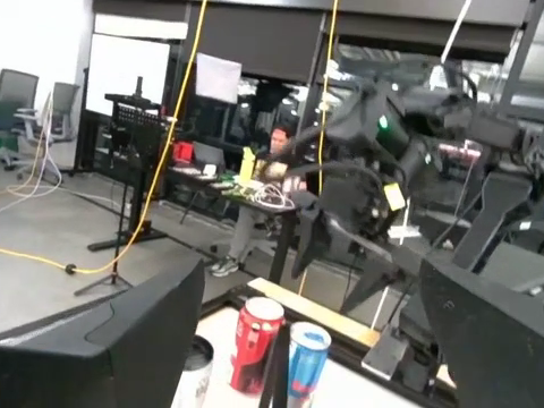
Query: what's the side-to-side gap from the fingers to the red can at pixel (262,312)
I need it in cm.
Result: To be in line with the red can at pixel (262,312), the fingertips should slide 3.0cm left.
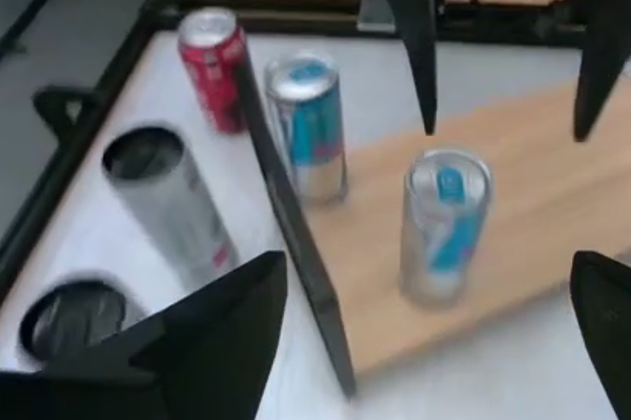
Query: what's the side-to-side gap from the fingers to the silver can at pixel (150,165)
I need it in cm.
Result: To be in line with the silver can at pixel (150,165), the fingertips should slide 16.4cm left.
